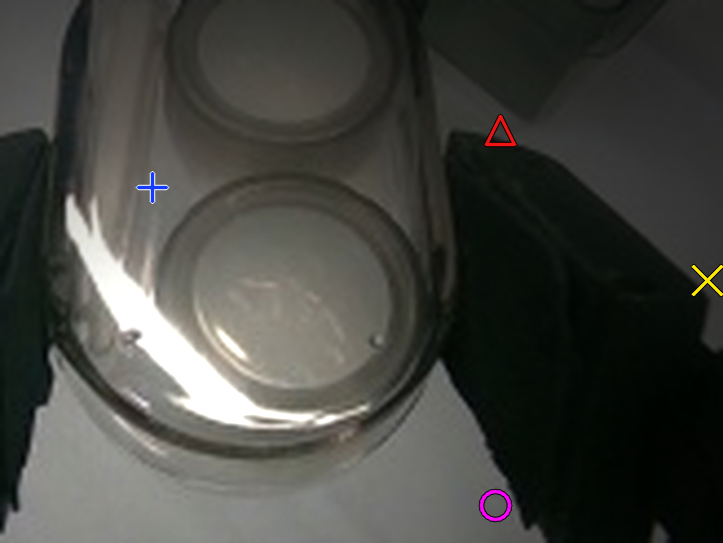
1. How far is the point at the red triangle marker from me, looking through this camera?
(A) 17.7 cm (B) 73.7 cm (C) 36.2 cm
A
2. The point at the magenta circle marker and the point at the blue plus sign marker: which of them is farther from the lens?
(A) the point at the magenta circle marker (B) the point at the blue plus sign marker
A
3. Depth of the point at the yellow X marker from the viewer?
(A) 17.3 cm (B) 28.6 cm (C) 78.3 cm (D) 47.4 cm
A
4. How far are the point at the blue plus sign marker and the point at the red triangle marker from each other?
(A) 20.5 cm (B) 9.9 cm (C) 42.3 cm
B
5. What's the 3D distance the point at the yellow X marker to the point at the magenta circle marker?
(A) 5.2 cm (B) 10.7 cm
A
